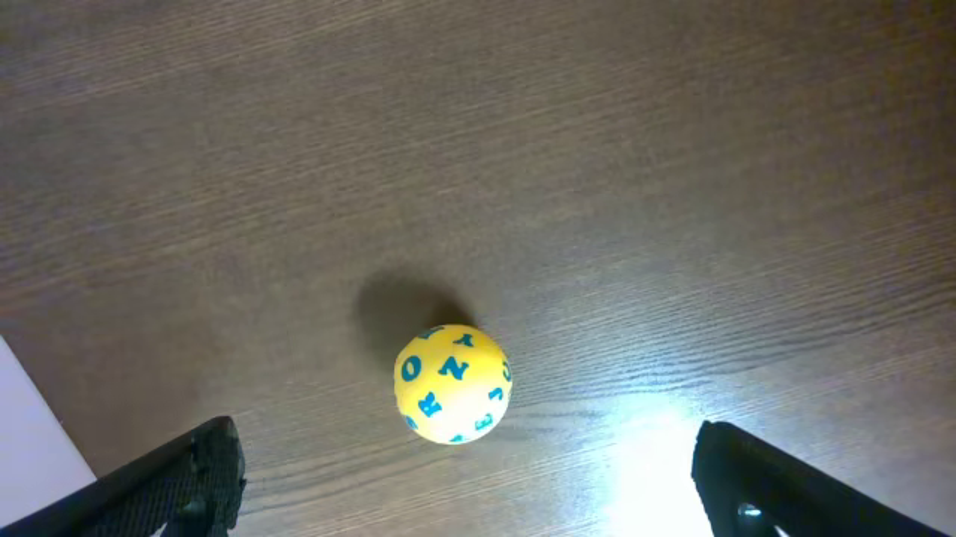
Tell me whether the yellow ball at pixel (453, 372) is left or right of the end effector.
left

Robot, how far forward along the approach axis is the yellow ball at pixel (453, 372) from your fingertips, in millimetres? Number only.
130

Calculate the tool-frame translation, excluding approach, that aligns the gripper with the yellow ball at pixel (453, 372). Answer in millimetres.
left 11 / down 80

